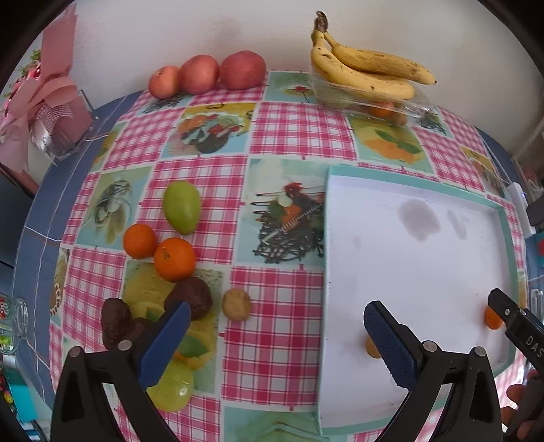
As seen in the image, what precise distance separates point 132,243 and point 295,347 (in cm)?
17.3

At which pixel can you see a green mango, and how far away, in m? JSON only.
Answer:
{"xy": [182, 207], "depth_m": 0.170}

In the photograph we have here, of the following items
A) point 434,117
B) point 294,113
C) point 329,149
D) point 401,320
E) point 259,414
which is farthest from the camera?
point 434,117

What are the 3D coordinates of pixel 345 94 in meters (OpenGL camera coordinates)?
(0.092, 0.189, -0.213)

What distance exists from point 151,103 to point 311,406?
51.4 cm

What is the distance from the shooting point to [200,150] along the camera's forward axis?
22.7cm

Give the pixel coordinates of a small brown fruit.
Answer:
[373, 347]

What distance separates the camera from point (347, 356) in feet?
0.486

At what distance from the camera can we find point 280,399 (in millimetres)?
139

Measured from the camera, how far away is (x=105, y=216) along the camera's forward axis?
0.204 m

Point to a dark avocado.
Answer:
(189, 302)

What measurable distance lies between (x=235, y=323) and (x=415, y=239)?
0.193 meters

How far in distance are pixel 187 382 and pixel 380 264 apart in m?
0.194

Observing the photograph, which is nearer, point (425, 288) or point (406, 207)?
point (425, 288)

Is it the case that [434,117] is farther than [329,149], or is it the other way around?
[434,117]

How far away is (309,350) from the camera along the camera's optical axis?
6.09 inches

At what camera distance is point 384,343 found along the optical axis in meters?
0.081

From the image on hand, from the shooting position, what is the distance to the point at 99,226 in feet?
0.655

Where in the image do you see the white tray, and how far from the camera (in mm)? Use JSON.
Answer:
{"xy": [413, 258], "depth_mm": 174}

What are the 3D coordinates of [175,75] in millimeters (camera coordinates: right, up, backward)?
(-182, 297, -259)

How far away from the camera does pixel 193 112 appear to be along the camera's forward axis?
0.259 m
